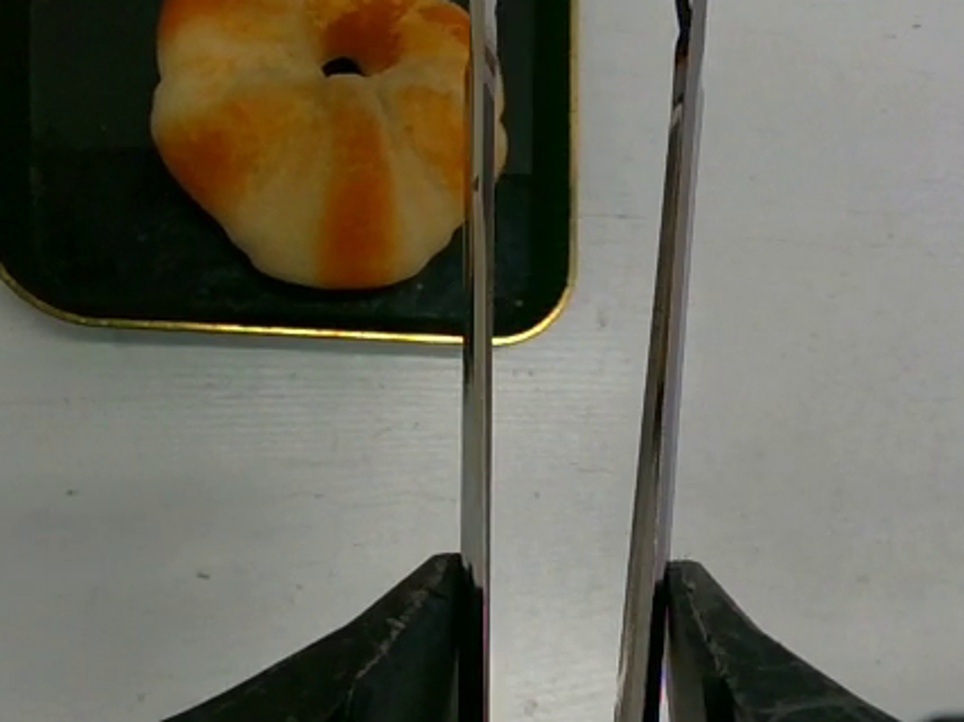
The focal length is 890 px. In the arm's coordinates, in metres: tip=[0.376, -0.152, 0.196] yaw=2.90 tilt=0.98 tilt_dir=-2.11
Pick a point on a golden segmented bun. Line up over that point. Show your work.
Golden segmented bun: at (330, 177)
Where the gripper would land: (382, 541)
Error right in the picture ≈ -0.025 m
Error up in the picture ≈ 0.107 m
Picture right, in the arm's axes = (cos(yaw), sin(yaw)) = (cos(2.90), sin(2.90)) = (-0.971, 0.239)
Picture up, in the arm's axes = (-sin(yaw), cos(yaw)) = (-0.239, -0.971)
Move = error right * picture right + error up * picture up = -0.025 * (-0.971, 0.239) + 0.107 * (-0.239, -0.971) = (-0.001, -0.110) m
New position = tip + move = (0.376, -0.152) + (-0.001, -0.110) = (0.375, -0.262) m
Distance to move = sqrt((-0.001)^2 + (-0.110)^2) = 0.110 m
Lined up to begin with (within 0.02 m)? 0.110 >= 0.02, so no
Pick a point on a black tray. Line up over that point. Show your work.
Black tray: at (89, 229)
Where the gripper would land: (382, 541)
Error right in the picture ≈ -0.094 m
Error up in the picture ≈ 0.100 m
Picture right, in the arm's axes = (cos(yaw), sin(yaw)) = (cos(2.90), sin(2.90)) = (-0.971, 0.239)
Picture up, in the arm's axes = (-sin(yaw), cos(yaw)) = (-0.239, -0.971)
Move = error right * picture right + error up * picture up = -0.094 * (-0.971, 0.239) + 0.100 * (-0.239, -0.971) = (0.067, -0.120) m
New position = tip + move = (0.376, -0.152) + (0.067, -0.120) = (0.443, -0.272) m
Distance to move = sqrt(0.067^2 + (-0.120)^2) = 0.137 m
Lined up to begin with (within 0.02 m)? 0.137 >= 0.02, so no
